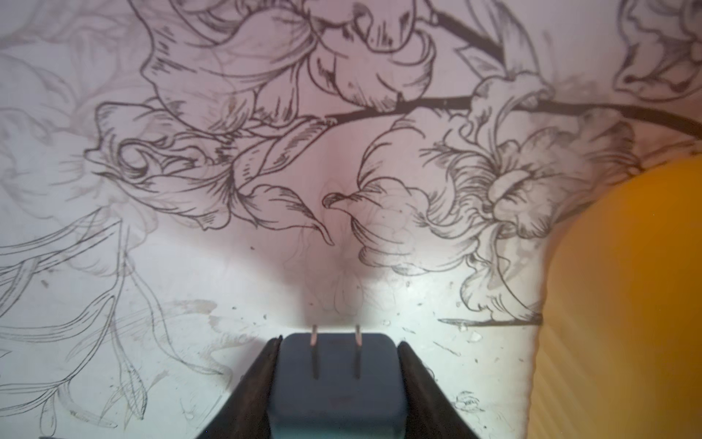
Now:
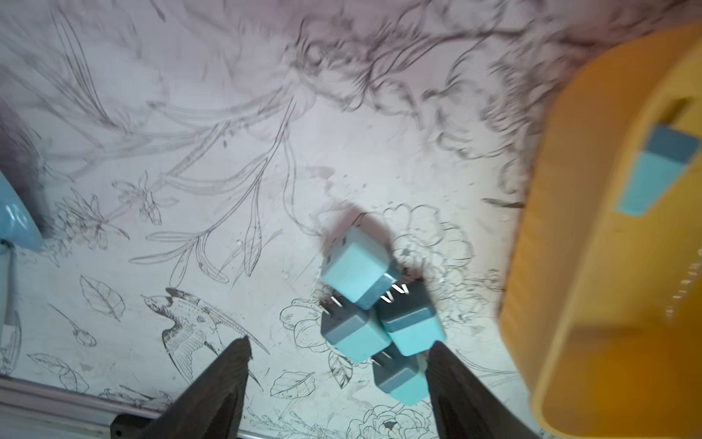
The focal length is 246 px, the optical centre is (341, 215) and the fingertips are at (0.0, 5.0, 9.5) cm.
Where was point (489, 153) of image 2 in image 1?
[440, 266]
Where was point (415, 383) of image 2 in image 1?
out of view
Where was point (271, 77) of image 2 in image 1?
[77, 195]
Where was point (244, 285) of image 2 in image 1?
[139, 428]
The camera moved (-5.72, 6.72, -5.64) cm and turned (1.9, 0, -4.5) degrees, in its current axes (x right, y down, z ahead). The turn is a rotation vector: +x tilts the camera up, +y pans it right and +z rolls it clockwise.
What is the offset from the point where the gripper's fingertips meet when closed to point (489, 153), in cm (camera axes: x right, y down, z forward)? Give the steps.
Same point in image 1: (440, 266)
Lens distortion: small
With the camera's turn undone = (440, 266) rotated by (-1.9, 0, 4.5) degrees = (436, 282)
Parallax in y = 282 - 153 = 129 px
Pixels from centre = 282 - 215 = 67 px
Depth = (focal length · move down - pixels from centre · move ahead) / parallax = (246 · 6.72 - 67 · (-5.64)) / 129 = (1653.12 - (-377.88)) / 129 = 2031 / 129 = 15.7 cm
Right of the camera ≈ 9.5 cm
Down from the camera ≈ -3.7 cm
From the fingertips = (right, down, depth) - fingertips = (9.5, -3.7, 15.7) - (0.0, 5.0, 9.5) = (9.5, -8.7, 6.2) cm
Between the fingers? no
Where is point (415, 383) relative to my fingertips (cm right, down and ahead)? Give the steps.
Same point in image 1: out of view, so can't triangulate
Estimated depth ≈ 21.4 cm
Right of the camera ≈ 6.5 cm
Down from the camera ≈ 13.7 cm
From the fingertips = (right, down, depth) - fingertips = (6.5, 13.7, 21.4) - (0.0, 5.0, 9.5) = (6.5, 8.7, 11.9) cm
Between the fingers? no
